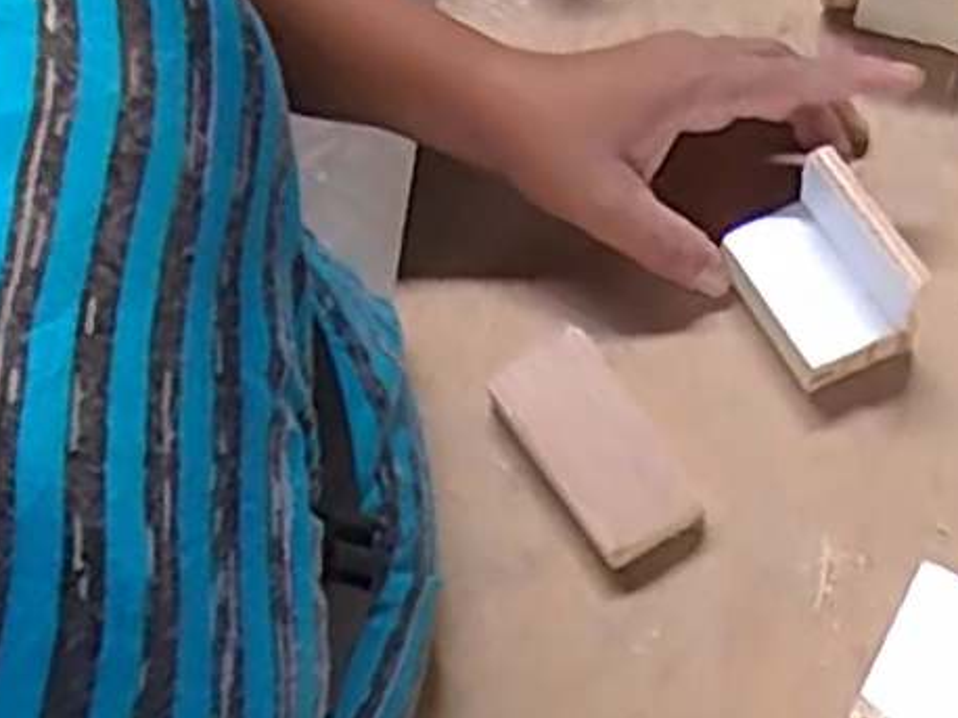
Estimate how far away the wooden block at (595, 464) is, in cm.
46.0
